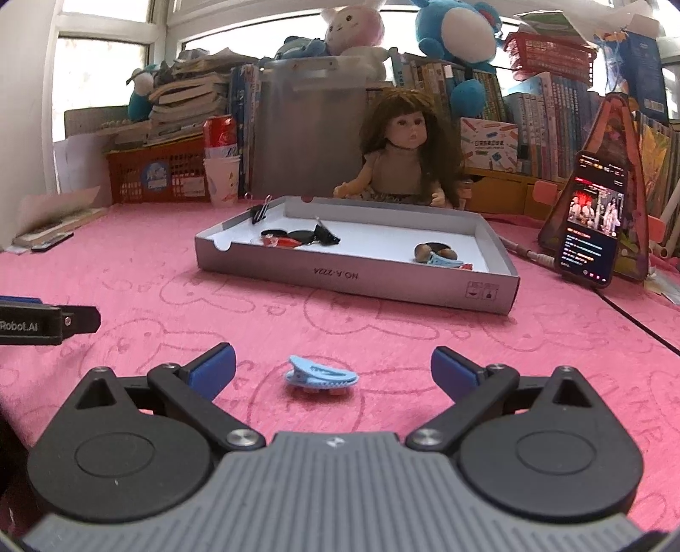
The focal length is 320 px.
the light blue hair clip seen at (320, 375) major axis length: 3.4 centimeters
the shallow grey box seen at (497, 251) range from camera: 30.6 centimeters
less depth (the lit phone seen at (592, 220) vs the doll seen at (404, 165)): the lit phone
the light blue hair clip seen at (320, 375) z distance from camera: 16.4 centimeters
